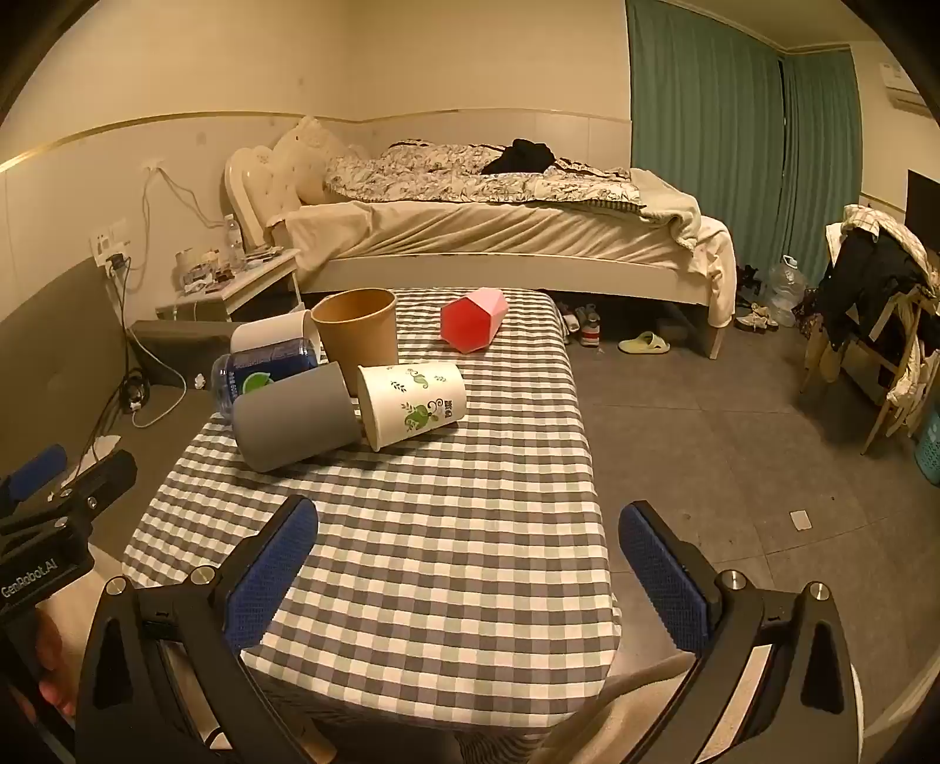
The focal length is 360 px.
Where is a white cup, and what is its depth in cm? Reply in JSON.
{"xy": [406, 399], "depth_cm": 27.5}
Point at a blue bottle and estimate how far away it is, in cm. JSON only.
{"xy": [239, 372], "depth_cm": 30.0}
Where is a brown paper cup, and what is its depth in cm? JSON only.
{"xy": [353, 322], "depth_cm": 31.2}
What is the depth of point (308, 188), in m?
1.471
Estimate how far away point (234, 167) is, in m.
1.053
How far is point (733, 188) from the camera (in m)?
2.042
